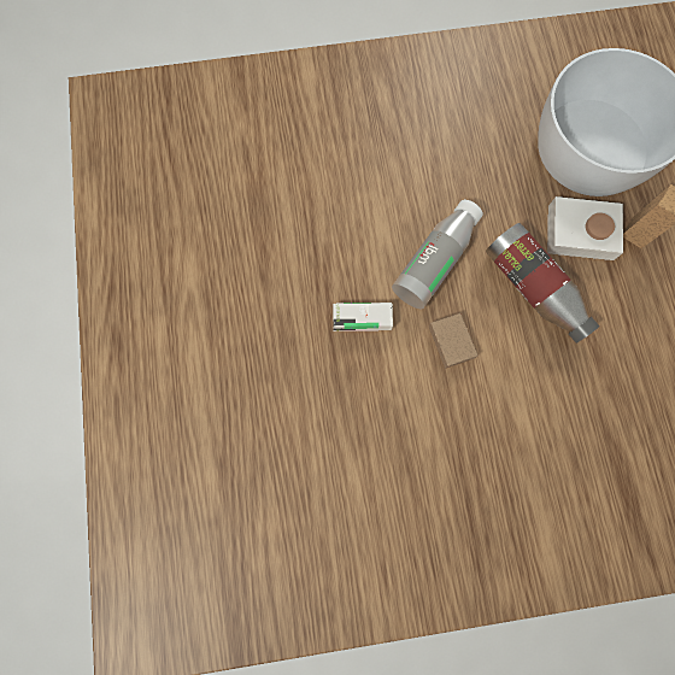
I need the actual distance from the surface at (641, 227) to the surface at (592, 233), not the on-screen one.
5 cm
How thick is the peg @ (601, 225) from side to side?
3 cm
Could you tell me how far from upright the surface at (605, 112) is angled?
90 deg
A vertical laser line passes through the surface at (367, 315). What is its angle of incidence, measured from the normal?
0 deg
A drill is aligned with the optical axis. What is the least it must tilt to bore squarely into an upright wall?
76 deg
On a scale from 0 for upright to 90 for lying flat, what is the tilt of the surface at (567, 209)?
90 deg
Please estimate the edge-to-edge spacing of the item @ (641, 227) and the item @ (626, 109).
2 cm
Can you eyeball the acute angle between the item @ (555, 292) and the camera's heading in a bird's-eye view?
38 deg
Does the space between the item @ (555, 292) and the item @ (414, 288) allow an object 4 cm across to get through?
no
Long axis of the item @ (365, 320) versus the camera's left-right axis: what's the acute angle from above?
1 deg
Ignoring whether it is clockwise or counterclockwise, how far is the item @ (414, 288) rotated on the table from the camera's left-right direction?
54 deg
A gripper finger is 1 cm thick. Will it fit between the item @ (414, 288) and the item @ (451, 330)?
yes
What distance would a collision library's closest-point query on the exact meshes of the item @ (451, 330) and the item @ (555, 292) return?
7 cm
